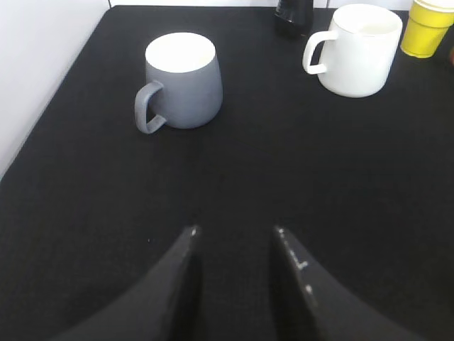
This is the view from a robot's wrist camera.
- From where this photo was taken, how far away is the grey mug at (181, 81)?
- 36.9 cm
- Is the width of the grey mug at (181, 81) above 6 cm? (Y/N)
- Y
